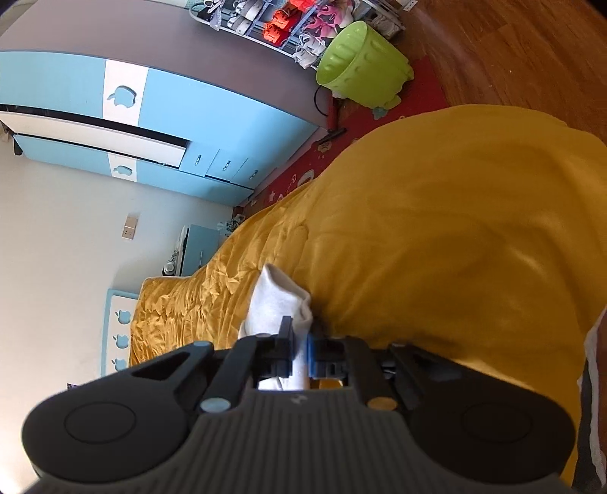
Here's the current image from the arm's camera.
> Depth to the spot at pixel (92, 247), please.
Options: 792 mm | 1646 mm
1646 mm
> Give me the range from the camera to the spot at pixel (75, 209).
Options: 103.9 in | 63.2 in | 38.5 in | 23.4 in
63.2 in
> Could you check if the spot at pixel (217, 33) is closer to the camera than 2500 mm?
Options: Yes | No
Yes
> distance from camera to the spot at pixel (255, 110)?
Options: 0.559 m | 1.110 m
1.110 m
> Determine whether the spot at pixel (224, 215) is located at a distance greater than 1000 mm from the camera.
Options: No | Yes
Yes
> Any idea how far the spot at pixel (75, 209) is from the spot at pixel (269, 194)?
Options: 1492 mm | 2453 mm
1492 mm
